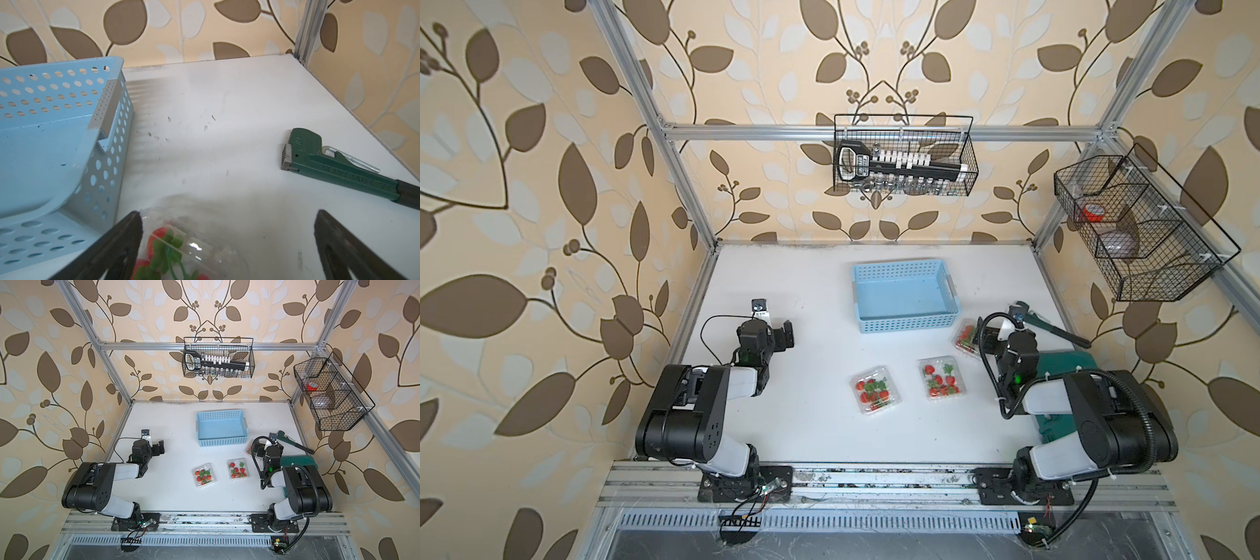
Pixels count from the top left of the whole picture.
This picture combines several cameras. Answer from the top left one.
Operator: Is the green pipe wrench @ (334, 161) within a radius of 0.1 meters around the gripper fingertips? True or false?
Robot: False.
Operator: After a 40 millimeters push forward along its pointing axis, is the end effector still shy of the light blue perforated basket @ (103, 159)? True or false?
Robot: True.
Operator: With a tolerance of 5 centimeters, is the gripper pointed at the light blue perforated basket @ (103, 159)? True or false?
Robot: False.
